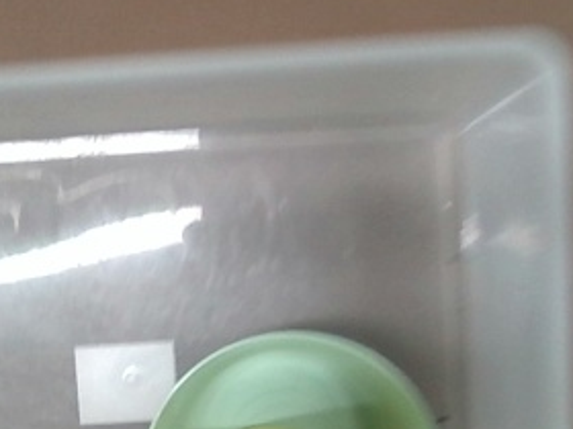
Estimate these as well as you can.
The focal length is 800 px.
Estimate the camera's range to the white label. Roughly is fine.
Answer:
about 365 mm
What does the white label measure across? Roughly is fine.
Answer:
about 45 mm
